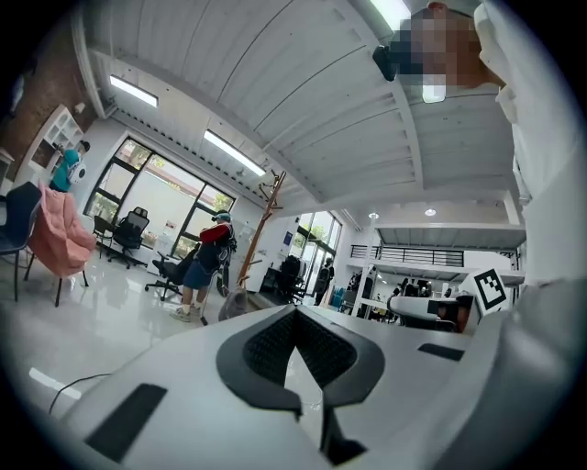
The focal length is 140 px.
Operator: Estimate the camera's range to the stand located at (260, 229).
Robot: ~2.8 feet
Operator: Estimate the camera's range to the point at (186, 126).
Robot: ~6.1 feet
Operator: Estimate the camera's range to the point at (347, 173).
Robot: ~7.3 feet
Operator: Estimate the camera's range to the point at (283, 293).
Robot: ~13.5 feet
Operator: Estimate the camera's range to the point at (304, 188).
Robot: ~8.8 feet
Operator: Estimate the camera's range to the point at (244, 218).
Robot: ~12.8 feet
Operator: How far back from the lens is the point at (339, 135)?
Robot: ~5.2 feet
